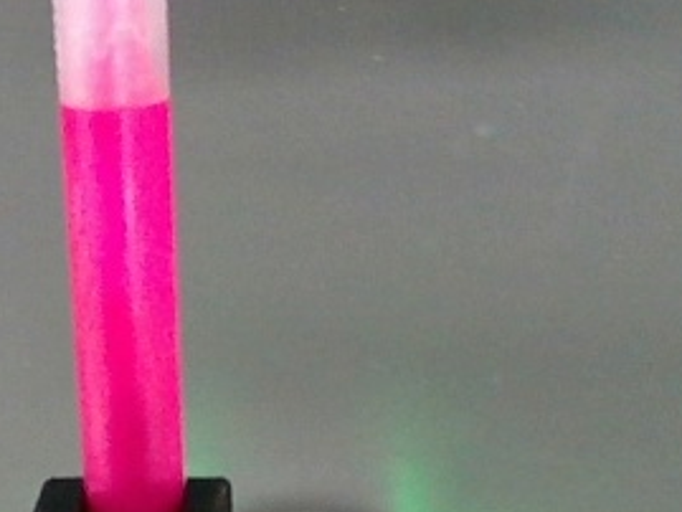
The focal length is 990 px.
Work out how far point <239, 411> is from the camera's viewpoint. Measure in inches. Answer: ~21.1 in.
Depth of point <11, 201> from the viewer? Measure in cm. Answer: ~39.0 cm.
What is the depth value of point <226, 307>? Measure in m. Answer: ~0.463 m.
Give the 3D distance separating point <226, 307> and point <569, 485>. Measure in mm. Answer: ~290 mm.
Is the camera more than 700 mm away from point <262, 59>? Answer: Nope.
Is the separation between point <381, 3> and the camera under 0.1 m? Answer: Nope.
